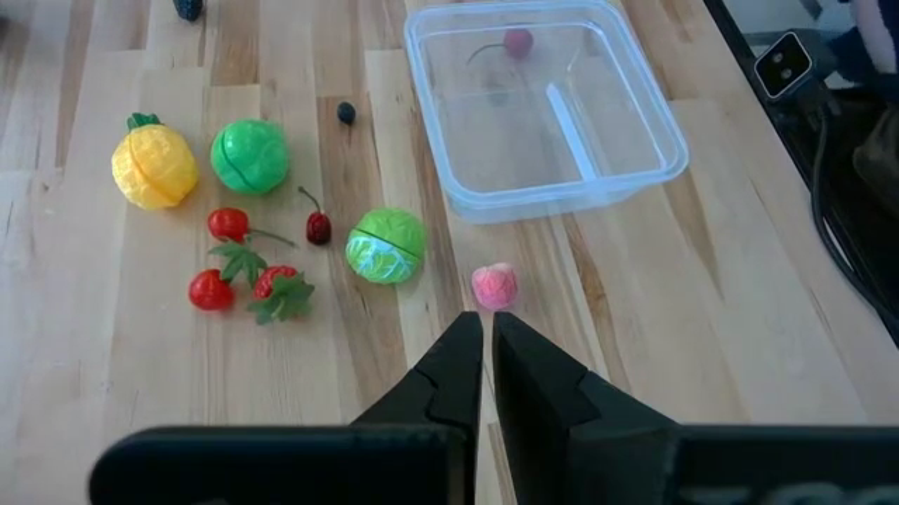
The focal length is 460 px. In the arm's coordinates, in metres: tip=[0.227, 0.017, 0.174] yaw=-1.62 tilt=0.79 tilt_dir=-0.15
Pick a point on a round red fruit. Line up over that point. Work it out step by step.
Round red fruit: pixel (211, 293)
Going straight down, the gripper lands at: (441, 419)
Offset right in the image ≈ -0.147 m
Offset up in the image ≈ 0.071 m
Image right, in the arm's axes = (cos(yaw), sin(yaw)) = (cos(-1.62), sin(-1.62)) = (-0.049, -0.999)
Image up, in the arm's axes = (-sin(yaw), cos(yaw)) = (0.999, -0.049)
Move = offset right * image right + offset up * image up = -0.147 * (-0.049, -0.999) + 0.071 * (0.999, -0.049) = (0.078, 0.143) m
Target = tip + move = (0.227, 0.017) + (0.078, 0.143) = (0.305, 0.160) m
Length of the move = sqrt(0.078^2 + 0.143^2) = 0.163 m
Lined up before moving (within 0.02 m)? 0.163 >= 0.02, so no
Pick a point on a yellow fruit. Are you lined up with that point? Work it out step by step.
Yellow fruit: pixel (155, 163)
Going straight down, the gripper lands at: (441, 419)
Offset right in the image ≈ -0.188 m
Offset up in the image ≈ 0.149 m
Image right, in the arm's axes = (cos(yaw), sin(yaw)) = (cos(-1.62), sin(-1.62)) = (-0.049, -0.999)
Image up, in the arm's axes = (-sin(yaw), cos(yaw)) = (0.999, -0.049)
Move = offset right * image right + offset up * image up = -0.188 * (-0.049, -0.999) + 0.149 * (0.999, -0.049) = (0.158, 0.181) m
Target = tip + move = (0.227, 0.017) + (0.158, 0.181) = (0.385, 0.198) m
Length of the move = sqrt(0.158^2 + 0.181^2) = 0.240 m
Lined up (within 0.02 m)? 0.240 >= 0.02, so no
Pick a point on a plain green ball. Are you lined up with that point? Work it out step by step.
Plain green ball: pixel (250, 153)
Going straight down, the gripper lands at: (441, 419)
Offset right in the image ≈ -0.131 m
Offset up in the image ≈ 0.162 m
Image right, in the arm's axes = (cos(yaw), sin(yaw)) = (cos(-1.62), sin(-1.62)) = (-0.049, -0.999)
Image up, in the arm's axes = (-sin(yaw), cos(yaw)) = (0.999, -0.049)
Move = offset right * image right + offset up * image up = -0.131 * (-0.049, -0.999) + 0.162 * (0.999, -0.049) = (0.168, 0.123) m
Target = tip + move = (0.227, 0.017) + (0.168, 0.123) = (0.395, 0.140) m
Length of the move = sqrt(0.168^2 + 0.123^2) = 0.208 m
Lined up (within 0.02 m)? 0.208 >= 0.02, so no
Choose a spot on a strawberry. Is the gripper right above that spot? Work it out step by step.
Strawberry: pixel (283, 292)
Going straight down, the gripper lands at: (441, 419)
Offset right in the image ≈ -0.102 m
Offset up in the image ≈ 0.072 m
Image right, in the arm's axes = (cos(yaw), sin(yaw)) = (cos(-1.62), sin(-1.62)) = (-0.049, -0.999)
Image up, in the arm's axes = (-sin(yaw), cos(yaw)) = (0.999, -0.049)
Move = offset right * image right + offset up * image up = -0.102 * (-0.049, -0.999) + 0.072 * (0.999, -0.049) = (0.077, 0.098) m
Target = tip + move = (0.227, 0.017) + (0.077, 0.098) = (0.304, 0.115) m
Length of the move = sqrt(0.077^2 + 0.098^2) = 0.125 m
Lined up (within 0.02 m)? 0.125 >= 0.02, so no
